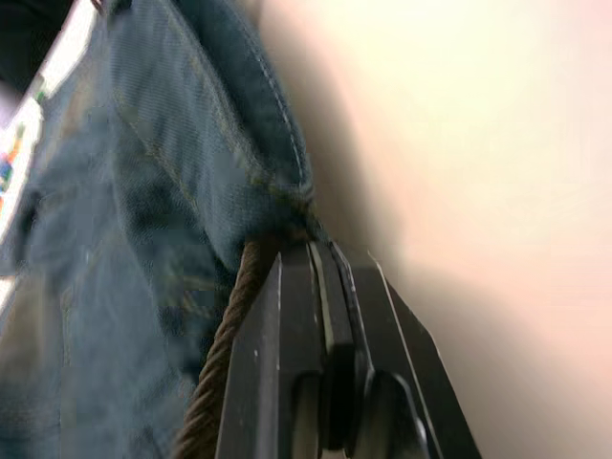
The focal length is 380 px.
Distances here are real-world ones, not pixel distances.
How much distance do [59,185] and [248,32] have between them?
0.229m

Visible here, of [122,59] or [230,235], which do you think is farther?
[122,59]

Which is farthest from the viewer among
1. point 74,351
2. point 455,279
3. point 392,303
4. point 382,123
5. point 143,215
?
point 74,351

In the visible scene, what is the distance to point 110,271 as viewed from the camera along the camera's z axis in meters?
0.194

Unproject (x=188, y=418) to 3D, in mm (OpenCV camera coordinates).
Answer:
(-21, 34, 69)

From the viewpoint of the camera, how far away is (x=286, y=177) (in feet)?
0.328

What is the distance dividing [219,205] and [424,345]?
0.212 ft

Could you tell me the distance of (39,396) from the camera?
0.784 ft

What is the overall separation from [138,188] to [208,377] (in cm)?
10.4

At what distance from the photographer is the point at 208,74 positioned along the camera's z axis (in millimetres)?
123

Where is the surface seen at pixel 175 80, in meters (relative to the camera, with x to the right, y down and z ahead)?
(-0.050, -0.058, 0.146)

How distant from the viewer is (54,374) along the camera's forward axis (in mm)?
236

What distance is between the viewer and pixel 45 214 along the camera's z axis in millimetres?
294

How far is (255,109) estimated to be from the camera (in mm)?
116

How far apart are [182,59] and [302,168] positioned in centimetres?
7.7

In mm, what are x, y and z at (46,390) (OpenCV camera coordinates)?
(-162, 101, 236)

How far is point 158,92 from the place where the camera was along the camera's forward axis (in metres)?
0.157

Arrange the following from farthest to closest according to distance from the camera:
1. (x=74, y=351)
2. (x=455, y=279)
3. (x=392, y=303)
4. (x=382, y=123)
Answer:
(x=74, y=351)
(x=382, y=123)
(x=455, y=279)
(x=392, y=303)

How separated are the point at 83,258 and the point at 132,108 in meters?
0.114

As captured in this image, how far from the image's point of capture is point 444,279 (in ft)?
0.307

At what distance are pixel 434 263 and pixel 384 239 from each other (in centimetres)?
1.6

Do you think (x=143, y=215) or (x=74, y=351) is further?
(x=74, y=351)

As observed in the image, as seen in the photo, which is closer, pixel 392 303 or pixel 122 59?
pixel 392 303
